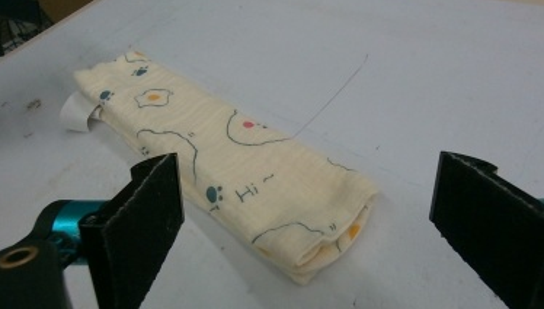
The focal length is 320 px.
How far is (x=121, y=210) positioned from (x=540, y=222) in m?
0.089

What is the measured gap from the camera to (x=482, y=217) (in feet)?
0.257

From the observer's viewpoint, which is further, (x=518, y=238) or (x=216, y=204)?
(x=216, y=204)

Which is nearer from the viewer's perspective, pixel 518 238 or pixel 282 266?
pixel 518 238

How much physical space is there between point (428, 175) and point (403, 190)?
0.71 inches

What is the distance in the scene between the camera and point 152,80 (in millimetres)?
283

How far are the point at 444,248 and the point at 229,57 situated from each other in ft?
0.820

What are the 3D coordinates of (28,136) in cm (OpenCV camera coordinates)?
(-24.9, -1.8, 32.0)

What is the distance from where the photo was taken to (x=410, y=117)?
0.217m

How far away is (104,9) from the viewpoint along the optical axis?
484 millimetres

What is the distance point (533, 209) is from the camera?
65 mm

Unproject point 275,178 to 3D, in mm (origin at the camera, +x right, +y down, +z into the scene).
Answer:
(2, 14, 188)

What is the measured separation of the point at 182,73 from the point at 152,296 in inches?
8.52

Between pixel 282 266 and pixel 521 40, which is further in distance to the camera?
pixel 521 40

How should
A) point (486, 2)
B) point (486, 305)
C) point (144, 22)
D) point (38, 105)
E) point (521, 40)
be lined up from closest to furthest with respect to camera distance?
point (486, 305), point (521, 40), point (486, 2), point (38, 105), point (144, 22)

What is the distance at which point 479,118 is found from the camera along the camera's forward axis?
0.672ft

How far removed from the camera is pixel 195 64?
325 mm

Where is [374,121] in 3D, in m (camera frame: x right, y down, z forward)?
(0.072, -0.023, 0.221)

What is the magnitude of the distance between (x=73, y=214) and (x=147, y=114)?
185mm

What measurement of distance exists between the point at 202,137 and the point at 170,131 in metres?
0.027

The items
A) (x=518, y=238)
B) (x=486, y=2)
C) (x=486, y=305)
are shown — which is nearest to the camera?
(x=518, y=238)

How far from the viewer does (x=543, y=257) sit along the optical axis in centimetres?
6.3

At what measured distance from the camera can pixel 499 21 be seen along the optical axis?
0.257 m
